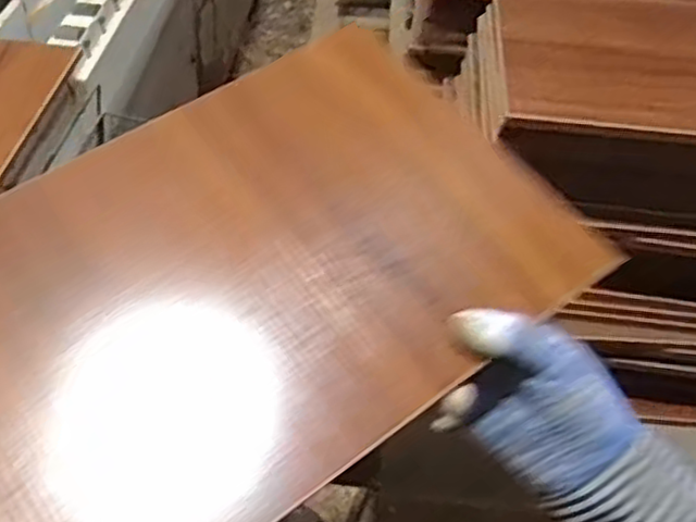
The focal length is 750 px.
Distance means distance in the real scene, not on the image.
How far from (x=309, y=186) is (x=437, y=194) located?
7.7cm

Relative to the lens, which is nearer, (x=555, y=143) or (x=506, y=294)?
(x=506, y=294)

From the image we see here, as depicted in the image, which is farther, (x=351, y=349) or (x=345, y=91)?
(x=345, y=91)

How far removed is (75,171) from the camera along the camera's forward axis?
42.0 cm

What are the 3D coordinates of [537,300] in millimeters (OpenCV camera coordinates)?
(106, 23, 444)

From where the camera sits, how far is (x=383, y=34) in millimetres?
1300

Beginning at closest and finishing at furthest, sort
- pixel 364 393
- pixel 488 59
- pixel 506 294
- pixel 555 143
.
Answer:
pixel 364 393 < pixel 506 294 < pixel 555 143 < pixel 488 59

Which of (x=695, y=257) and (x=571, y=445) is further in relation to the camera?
(x=695, y=257)

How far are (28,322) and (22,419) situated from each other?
53 millimetres

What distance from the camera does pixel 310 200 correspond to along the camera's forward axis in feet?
1.45

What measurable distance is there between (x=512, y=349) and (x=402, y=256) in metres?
0.08

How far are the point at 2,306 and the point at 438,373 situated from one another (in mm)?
233

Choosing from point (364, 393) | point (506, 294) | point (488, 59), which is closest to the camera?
point (364, 393)

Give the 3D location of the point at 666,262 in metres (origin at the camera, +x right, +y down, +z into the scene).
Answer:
(0.256, 0.001, 0.652)

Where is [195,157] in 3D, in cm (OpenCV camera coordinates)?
(-9.4, -6.3, 44.5)

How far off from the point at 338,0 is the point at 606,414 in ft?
3.92

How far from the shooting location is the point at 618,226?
0.64 meters

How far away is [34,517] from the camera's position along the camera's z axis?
0.33 m

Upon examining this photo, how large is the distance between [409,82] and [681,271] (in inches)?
12.09

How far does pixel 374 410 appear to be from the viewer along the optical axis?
15.20 inches

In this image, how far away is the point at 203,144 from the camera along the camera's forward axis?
17.74 inches

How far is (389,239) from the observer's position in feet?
1.44

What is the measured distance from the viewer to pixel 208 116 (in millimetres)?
460
